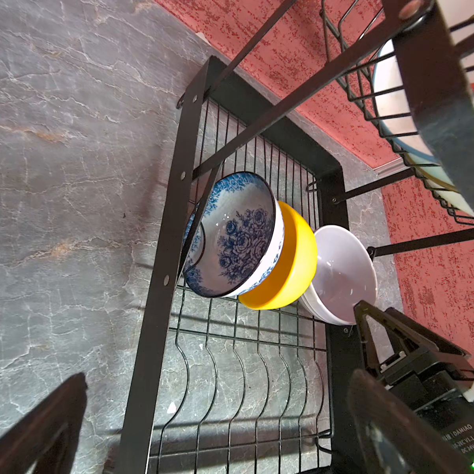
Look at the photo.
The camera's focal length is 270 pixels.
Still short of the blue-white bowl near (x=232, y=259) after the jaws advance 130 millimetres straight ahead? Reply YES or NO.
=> YES.
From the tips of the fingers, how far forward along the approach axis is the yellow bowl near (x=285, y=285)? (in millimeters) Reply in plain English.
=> 147 millimetres or so.
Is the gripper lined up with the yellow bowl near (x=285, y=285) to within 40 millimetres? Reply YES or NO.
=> NO.
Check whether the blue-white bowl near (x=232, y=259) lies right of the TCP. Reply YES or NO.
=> YES.
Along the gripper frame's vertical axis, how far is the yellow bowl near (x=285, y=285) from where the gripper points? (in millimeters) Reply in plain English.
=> In the gripper frame, the vertical correction needed to align with the yellow bowl near (x=285, y=285) is 67 millimetres down.
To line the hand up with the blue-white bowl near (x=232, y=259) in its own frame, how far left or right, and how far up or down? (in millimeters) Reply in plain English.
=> It's 19 millimetres to the right and 65 millimetres down.
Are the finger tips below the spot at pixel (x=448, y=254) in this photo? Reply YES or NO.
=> YES.
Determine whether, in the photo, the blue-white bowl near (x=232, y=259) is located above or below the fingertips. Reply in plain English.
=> In the photo, the blue-white bowl near (x=232, y=259) is above the fingertips.
